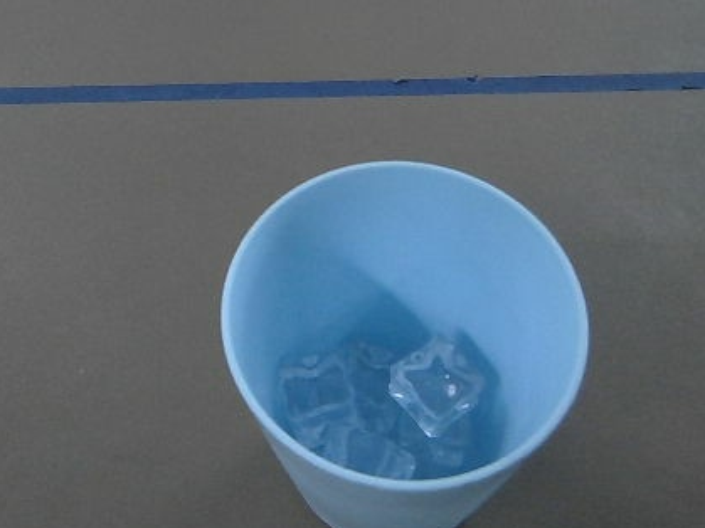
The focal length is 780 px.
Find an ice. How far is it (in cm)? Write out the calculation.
Location: (438, 384)
Endpoints: (409, 353), (461, 414)
Size in pixels = sqrt((461 - 409)^2 + (414 - 353)^2) = 80 px
True size: about 2.1 cm
Distance from the camera = focal length * true size / size in pixels = 780 * 2.1 / 80 = 20.5 cm
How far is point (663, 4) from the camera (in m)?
0.358
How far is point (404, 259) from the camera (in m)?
0.211
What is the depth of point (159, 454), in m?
0.231
